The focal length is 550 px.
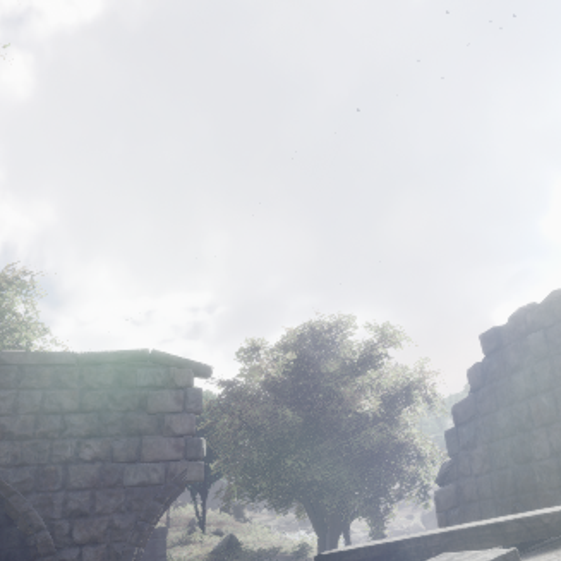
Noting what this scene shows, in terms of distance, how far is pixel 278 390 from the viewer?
21268 millimetres

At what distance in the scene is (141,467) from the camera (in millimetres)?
10264

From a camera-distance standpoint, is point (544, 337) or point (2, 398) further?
point (2, 398)

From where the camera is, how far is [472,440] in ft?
30.9

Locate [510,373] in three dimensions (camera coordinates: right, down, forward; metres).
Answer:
(3.74, 1.48, 8.57)

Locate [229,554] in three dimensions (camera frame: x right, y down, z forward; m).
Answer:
(-2.29, 13.68, 29.31)

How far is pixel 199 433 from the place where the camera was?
40472 millimetres

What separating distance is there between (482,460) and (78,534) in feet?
22.0

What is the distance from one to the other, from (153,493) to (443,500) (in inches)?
203

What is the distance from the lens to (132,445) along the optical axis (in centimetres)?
1035

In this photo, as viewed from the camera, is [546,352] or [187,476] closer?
[546,352]

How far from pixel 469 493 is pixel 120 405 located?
6378mm

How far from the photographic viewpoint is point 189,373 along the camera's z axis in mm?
11153

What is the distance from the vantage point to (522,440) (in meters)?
8.24

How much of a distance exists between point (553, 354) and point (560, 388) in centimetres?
49

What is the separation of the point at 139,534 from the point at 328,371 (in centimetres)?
1051

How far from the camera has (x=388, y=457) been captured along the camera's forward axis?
16525 mm

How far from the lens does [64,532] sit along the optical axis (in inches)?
380

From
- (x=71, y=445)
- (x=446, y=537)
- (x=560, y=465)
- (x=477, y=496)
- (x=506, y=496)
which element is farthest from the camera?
(x=71, y=445)

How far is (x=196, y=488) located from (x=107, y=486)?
1206 inches

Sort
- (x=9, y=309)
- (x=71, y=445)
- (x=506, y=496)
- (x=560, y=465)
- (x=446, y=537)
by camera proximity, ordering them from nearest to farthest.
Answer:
(x=446, y=537)
(x=560, y=465)
(x=506, y=496)
(x=71, y=445)
(x=9, y=309)

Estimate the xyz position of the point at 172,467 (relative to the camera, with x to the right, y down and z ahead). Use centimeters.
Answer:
(-182, 329, 1040)

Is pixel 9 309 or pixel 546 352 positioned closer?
pixel 546 352
